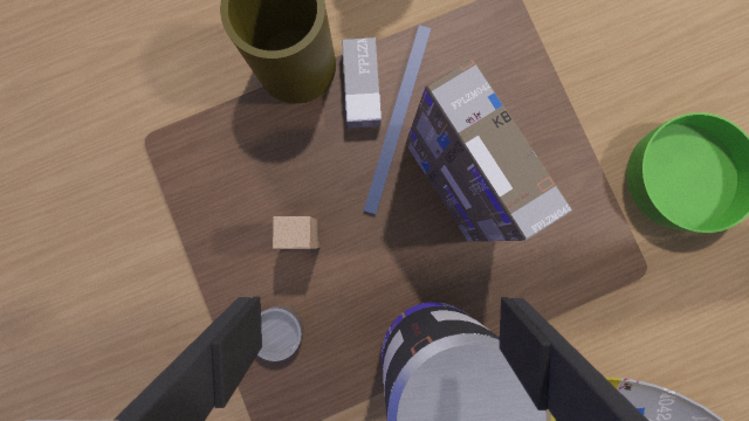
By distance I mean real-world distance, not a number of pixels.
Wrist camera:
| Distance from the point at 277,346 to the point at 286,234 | 9.2 cm |
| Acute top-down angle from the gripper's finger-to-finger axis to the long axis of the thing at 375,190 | 74° |
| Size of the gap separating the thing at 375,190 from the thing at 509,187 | 0.6 cm |
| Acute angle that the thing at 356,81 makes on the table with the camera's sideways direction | 86° |
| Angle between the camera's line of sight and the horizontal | 85° |
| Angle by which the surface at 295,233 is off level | 0° |
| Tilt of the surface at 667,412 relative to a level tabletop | 37° |
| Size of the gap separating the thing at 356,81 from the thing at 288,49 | 0.6 cm |
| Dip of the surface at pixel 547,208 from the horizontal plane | 0° |
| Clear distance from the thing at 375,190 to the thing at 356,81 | 0.6 cm |
